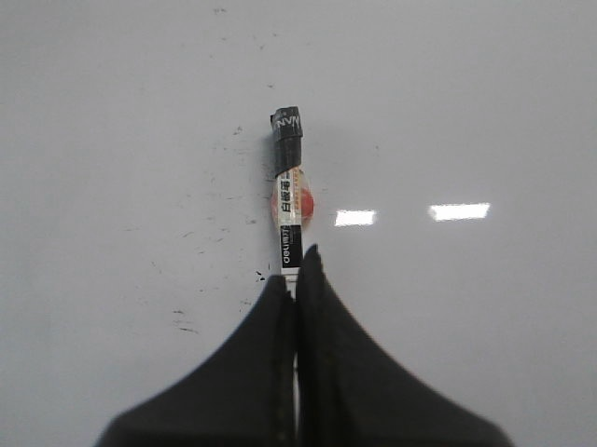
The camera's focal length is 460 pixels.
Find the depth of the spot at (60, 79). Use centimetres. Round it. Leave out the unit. 35
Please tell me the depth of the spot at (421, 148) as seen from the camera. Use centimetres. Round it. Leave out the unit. 34
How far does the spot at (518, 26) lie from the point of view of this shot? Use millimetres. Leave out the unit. 346
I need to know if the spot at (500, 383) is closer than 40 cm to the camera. Yep.
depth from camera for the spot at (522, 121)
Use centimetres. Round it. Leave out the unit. 34
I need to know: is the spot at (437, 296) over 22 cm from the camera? Yep.
